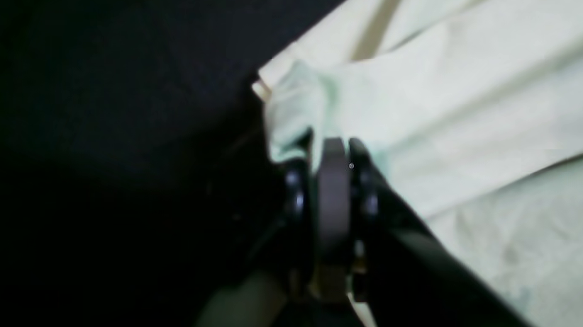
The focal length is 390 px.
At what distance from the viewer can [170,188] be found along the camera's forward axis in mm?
216

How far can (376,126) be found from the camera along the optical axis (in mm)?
141

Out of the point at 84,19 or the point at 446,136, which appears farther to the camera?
the point at 84,19

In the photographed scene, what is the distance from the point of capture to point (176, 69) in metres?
0.188

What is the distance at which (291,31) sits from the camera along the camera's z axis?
164 millimetres

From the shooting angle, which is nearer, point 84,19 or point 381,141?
point 381,141

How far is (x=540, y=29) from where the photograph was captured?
0.128m

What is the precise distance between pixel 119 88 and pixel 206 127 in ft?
0.163

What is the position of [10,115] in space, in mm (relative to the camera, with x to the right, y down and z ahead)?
(-161, -28, 237)

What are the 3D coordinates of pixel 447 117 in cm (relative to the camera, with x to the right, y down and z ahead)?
(5.8, -1.7, 13.9)

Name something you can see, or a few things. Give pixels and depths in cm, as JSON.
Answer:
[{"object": "T-shirt", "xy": [572, 135], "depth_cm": 13.2}]

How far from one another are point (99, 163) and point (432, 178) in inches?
7.18

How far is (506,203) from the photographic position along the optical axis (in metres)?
0.143

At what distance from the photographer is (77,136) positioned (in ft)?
0.738

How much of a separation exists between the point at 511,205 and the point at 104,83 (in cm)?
19.8

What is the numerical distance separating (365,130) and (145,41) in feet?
0.377

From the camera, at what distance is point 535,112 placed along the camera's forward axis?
0.133 metres
